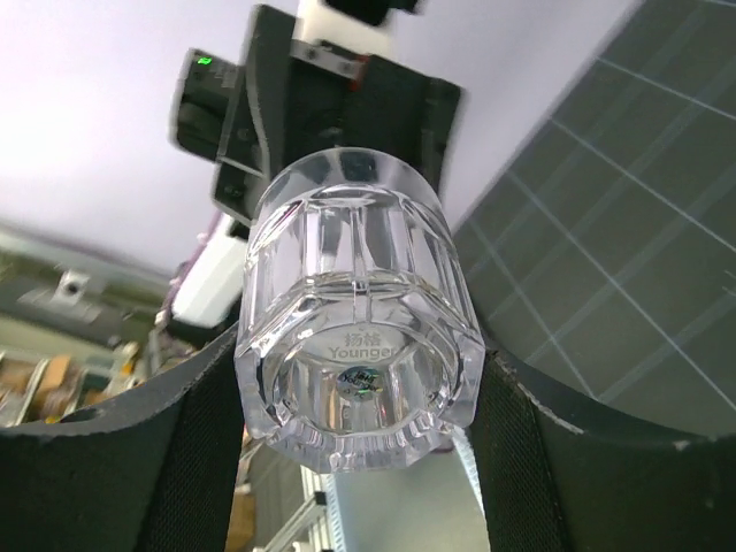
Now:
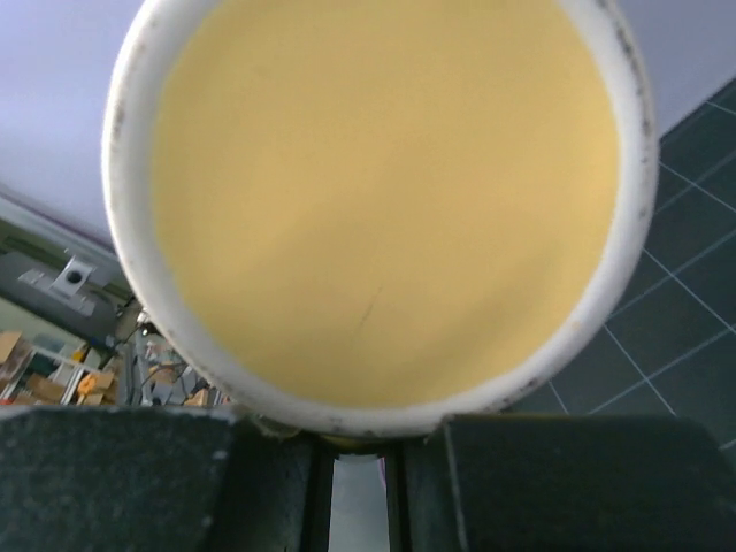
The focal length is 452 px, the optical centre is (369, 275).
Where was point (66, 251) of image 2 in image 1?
[57, 266]
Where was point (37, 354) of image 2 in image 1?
[89, 373]
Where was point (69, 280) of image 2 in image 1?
[67, 292]
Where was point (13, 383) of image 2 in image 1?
[72, 403]
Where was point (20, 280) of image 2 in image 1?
[20, 300]
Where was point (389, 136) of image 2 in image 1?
out of view
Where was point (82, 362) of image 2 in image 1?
[131, 373]
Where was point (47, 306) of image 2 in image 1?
[51, 319]
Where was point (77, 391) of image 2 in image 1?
hidden
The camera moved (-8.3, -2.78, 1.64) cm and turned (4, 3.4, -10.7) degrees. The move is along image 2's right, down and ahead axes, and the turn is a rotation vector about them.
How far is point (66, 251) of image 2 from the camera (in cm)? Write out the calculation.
Same point in image 1: (57, 266)
Lens distortion: small
Corrected for the turn = (57, 266) rotated by (-4, -3.4, 10.7) degrees = (22, 235)
Shift in x = 22 − 66 = -44 px
Pixels from centre = 22 − 369 = -347 px
Depth = (focal length × move right − pixels from centre × move ahead) / shift = (452 × (-8.3) − (-347) × 1.64) / (-44) = (-3751.6 − (-569.08)) / (-44) = -3182.52 / (-44) = 72.3 cm
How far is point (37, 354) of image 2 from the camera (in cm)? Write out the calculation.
Same point in image 1: (89, 373)
Lens distortion: small
Corrected for the turn = (89, 373) rotated by (-4, -3.4, 10.7) degrees = (29, 351)
Shift in x = 29 − 37 = -8 px, too small to triangulate
Estimated depth ≈ 382.9 cm
